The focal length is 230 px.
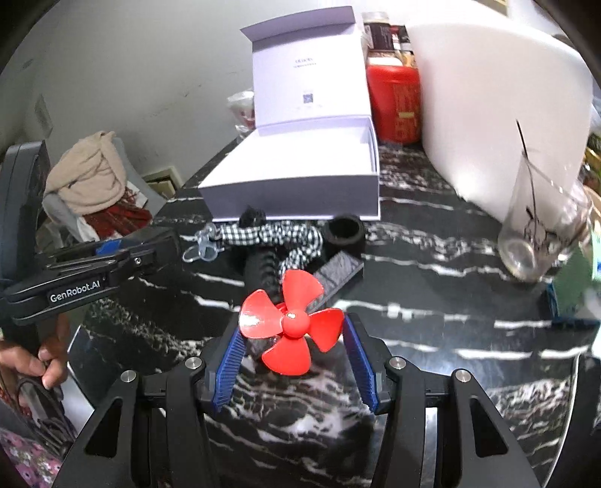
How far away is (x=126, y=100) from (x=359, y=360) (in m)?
1.186

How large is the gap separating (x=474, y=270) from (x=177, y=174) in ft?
3.577

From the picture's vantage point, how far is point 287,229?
211 millimetres

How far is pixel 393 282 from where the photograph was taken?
193 millimetres

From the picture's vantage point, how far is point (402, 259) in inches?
8.13

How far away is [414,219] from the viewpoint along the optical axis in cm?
23.8

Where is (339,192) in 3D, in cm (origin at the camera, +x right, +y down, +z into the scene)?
(4.5, -6.8, 23.6)

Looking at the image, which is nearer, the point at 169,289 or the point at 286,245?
the point at 286,245

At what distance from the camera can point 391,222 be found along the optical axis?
0.242m

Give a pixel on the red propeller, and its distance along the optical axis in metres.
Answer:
(291, 319), 0.108 metres

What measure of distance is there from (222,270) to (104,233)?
787 millimetres

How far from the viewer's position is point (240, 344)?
0.101 meters

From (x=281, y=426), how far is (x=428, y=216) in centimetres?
25.8

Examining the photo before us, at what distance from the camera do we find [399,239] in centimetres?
22.4

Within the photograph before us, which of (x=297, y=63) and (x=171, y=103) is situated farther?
(x=171, y=103)

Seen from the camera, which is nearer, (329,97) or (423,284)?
(423,284)

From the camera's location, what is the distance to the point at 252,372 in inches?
6.51

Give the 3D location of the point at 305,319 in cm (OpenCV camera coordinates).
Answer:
(0.4, 3.1, 11.0)
